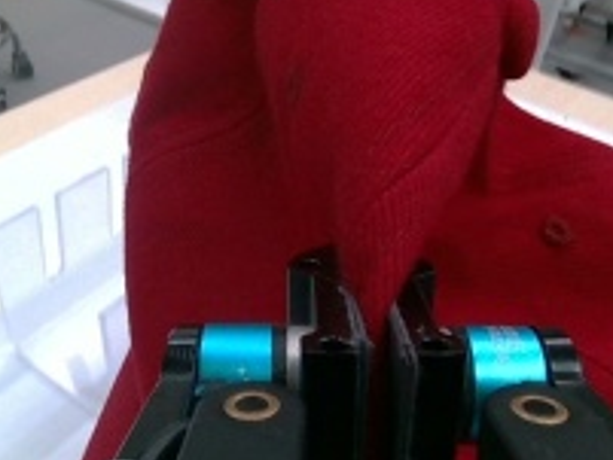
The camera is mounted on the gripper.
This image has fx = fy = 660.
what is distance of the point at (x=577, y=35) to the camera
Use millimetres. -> 2545 mm
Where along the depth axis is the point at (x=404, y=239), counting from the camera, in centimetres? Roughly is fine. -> 10 cm
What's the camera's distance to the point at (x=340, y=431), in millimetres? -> 80 mm
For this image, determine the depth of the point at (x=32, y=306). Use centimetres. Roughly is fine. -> 28 cm
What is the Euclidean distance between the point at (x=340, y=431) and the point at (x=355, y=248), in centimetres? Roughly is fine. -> 3 cm
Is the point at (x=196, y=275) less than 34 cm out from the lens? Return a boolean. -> true
